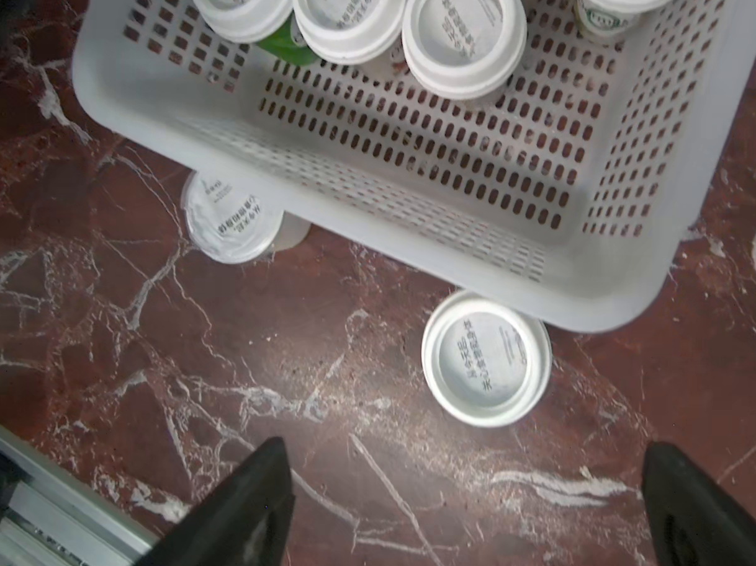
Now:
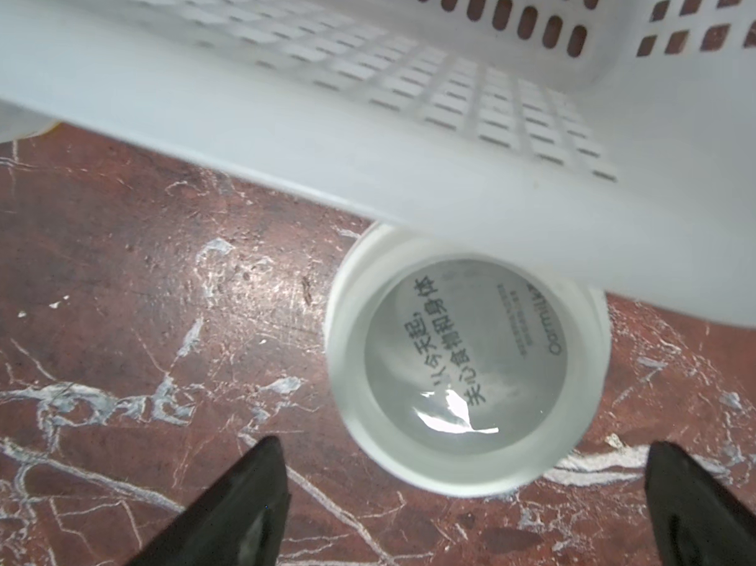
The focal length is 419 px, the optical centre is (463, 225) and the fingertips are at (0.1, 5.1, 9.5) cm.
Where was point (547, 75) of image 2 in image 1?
[540, 237]
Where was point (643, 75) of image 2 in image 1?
[581, 241]
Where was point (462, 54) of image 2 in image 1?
[496, 225]
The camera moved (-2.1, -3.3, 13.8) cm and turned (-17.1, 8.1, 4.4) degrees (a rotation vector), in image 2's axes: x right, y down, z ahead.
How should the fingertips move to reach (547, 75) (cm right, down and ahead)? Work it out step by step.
Match in image 1: (540, 237)
Lens distortion: small
Without the rotation = (540, 237) rotated by (17.1, -8.1, -4.4) degrees = (477, 106)
Disparity in x = 477 - 547 = -70 px
Pixels from centre = 477 - 463 = 14 px
Depth = (focal length * move right - pixels from centre * move ahead) / disparity = (419 * (-2.1) - 14 * 13.8) / (-70) = (-879.9 - 193.2) / (-70) = -1073.1 / (-70) = 15.3 cm
Right of the camera: about 3.1 cm
Down from the camera: about -5.1 cm
Offset = (right, down, depth) - fingertips = (3.1, -5.1, 15.3) - (0.1, 5.1, 9.5) = (3.0, -10.2, 5.8) cm
Between the fingers? no
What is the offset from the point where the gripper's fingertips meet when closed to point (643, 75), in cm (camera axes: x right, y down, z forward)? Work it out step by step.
Match in image 1: (581, 241)
Lens distortion: small
Without the rotation = (581, 241) rotated by (17.1, -8.1, -4.4) degrees = (518, 108)
Disparity in x = 518 - 643 = -125 px
Pixels from centre = 518 - 463 = 55 px
Depth = (focal length * move right - pixels from centre * move ahead) / disparity = (419 * (-2.1) - 55 * 13.8) / (-125) = (-879.9 - 759) / (-125) = -1638.9 / (-125) = 13.1 cm
Right of the camera: about 5.6 cm
Down from the camera: about -4.4 cm
Offset = (right, down, depth) - fingertips = (5.6, -4.4, 13.1) - (0.1, 5.1, 9.5) = (5.5, -9.5, 3.6) cm
Between the fingers? no
